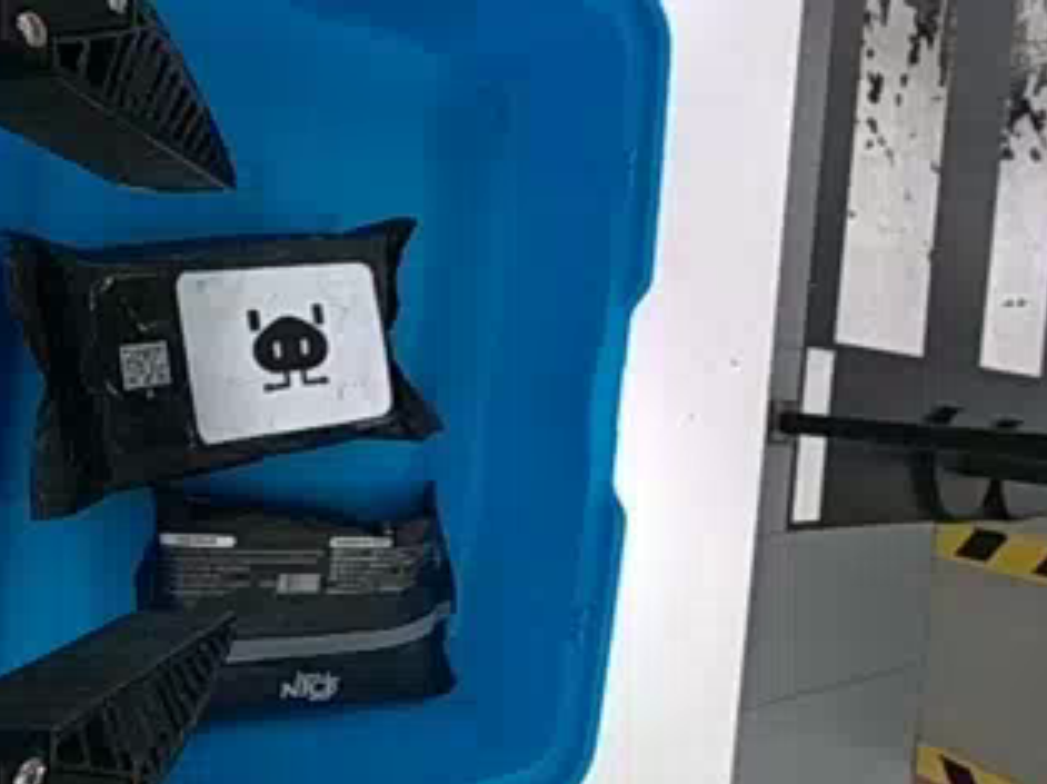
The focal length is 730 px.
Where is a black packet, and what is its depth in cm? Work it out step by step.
Pixel: (211, 341)
Endpoints: (45, 374), (387, 337)
Span in the image = sqrt((387 - 45)**2 + (374 - 337)**2) = 344 px
Physical span ~ 10.9 cm
Depth = focal length * physical span / span in the image = 730 * 10.9 / 344 = 23.1 cm
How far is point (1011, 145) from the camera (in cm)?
212.6
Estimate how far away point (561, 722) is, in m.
0.28
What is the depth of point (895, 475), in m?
1.89
